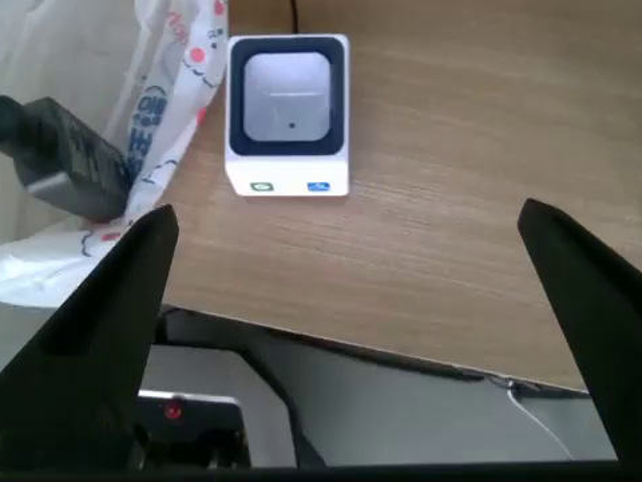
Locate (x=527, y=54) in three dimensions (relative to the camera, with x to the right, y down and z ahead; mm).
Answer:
(191, -173, 405)

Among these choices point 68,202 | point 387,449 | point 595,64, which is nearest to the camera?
point 68,202

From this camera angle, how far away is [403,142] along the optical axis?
387mm

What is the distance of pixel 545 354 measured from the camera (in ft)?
1.155

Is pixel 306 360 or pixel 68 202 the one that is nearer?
pixel 68 202

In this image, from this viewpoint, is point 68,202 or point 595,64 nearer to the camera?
point 68,202

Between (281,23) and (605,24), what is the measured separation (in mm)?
305

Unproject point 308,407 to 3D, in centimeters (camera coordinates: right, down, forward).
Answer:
(-3.1, 40.4, 106.0)

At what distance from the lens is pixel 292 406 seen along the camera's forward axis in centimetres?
104.7

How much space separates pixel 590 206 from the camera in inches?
14.74

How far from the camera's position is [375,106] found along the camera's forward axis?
1.288 ft

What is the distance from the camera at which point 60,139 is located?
0.952 ft

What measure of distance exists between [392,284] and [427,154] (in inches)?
4.67

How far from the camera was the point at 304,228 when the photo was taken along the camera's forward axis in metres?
0.375

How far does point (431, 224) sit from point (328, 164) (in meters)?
0.107

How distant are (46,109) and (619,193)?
1.486 feet

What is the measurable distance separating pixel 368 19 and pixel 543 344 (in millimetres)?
327

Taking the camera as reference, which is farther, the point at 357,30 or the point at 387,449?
the point at 387,449

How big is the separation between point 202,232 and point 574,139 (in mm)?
336

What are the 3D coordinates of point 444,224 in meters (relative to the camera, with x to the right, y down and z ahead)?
(0.105, -0.014, 0.373)

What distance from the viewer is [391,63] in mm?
401

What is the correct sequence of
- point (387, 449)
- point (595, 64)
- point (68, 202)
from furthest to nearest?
point (387, 449) → point (595, 64) → point (68, 202)

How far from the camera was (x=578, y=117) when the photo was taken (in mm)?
391
